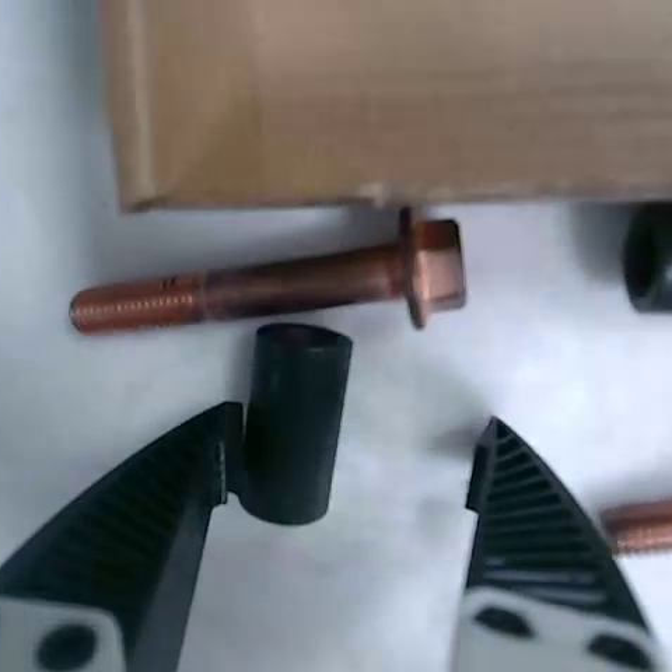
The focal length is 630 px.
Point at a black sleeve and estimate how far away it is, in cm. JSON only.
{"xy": [298, 422], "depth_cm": 12.0}
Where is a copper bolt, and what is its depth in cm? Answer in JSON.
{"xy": [270, 287], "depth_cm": 11.4}
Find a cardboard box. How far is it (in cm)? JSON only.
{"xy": [410, 98], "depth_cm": 11.0}
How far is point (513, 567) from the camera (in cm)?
8.6
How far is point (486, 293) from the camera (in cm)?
11.7
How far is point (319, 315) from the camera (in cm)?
12.4
